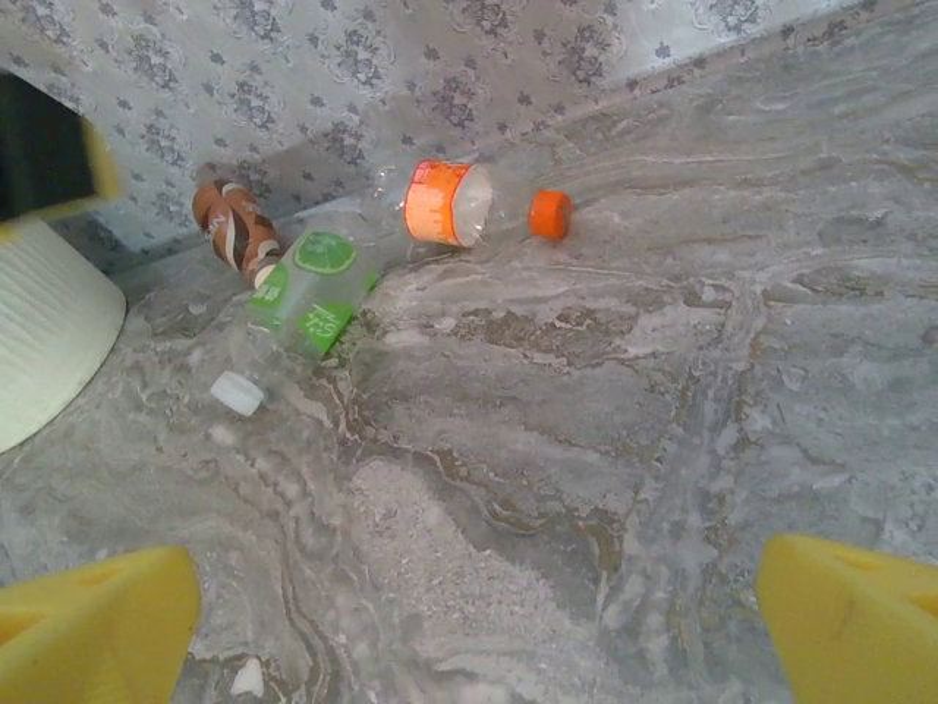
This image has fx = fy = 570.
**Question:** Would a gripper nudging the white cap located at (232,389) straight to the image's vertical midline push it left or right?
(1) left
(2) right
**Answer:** (2) right

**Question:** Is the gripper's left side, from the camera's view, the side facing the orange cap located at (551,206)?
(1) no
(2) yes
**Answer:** (1) no

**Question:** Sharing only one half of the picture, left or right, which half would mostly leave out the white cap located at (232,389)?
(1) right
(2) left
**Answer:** (1) right

